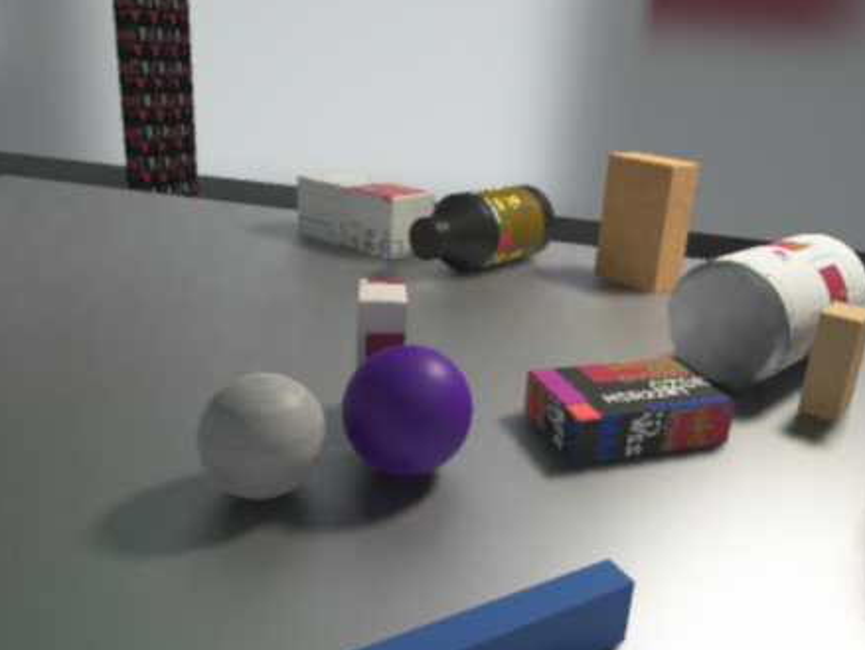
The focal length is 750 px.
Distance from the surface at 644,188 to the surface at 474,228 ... 0.122 m
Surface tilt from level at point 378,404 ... 63°
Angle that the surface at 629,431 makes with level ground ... 90°
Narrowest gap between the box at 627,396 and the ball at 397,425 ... 0.040 m
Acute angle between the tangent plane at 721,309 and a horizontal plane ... 90°
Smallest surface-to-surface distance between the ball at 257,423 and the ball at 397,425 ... 0.007 m
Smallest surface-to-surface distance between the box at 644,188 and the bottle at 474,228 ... 0.041 m
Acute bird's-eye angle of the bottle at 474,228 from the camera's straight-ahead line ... 42°
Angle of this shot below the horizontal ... 20°
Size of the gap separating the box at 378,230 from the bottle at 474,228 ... 0.019 m
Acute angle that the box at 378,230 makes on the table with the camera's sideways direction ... 42°
